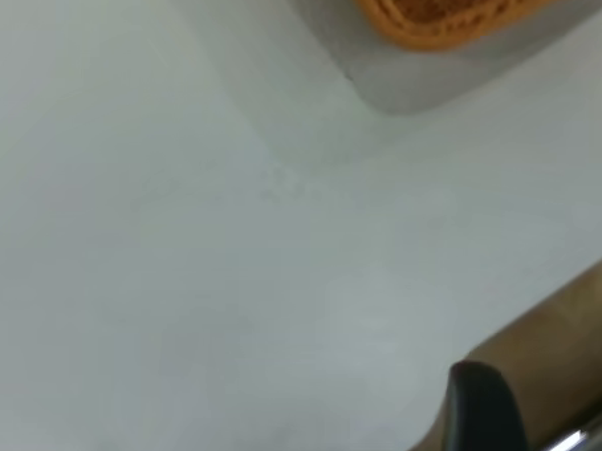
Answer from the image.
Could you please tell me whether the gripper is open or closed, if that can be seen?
Can't tell from this view
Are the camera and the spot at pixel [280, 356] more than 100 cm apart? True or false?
false
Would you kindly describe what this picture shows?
A plain, pale surface fills most of the view, with the corner of an orange-brown woven-looking object at the top, and a brown area with a dark, rounded object and a shiny metallic part at the lower right.
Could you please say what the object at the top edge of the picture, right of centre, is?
It looks like the corner of an orange-brown woven basket.
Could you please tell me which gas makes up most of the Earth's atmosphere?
Nitrogen
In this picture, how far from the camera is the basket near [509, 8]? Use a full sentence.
The camera depth at the basket near [509, 8] is 40.9 cm.
